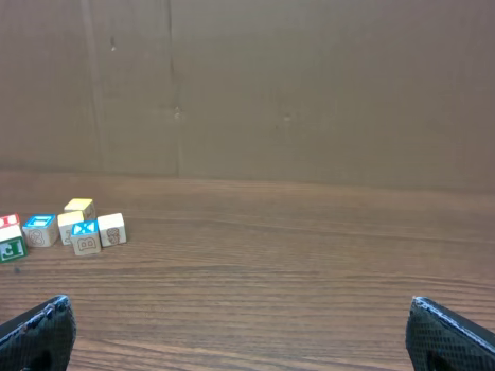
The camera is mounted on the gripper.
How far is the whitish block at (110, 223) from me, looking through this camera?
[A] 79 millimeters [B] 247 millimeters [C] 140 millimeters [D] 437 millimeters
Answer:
D
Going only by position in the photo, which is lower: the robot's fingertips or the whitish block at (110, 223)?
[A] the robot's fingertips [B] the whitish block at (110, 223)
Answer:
A
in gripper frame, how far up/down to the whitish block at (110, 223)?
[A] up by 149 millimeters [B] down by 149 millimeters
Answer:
B
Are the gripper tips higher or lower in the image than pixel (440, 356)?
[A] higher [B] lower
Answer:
A
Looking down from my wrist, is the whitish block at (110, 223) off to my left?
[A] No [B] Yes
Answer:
B
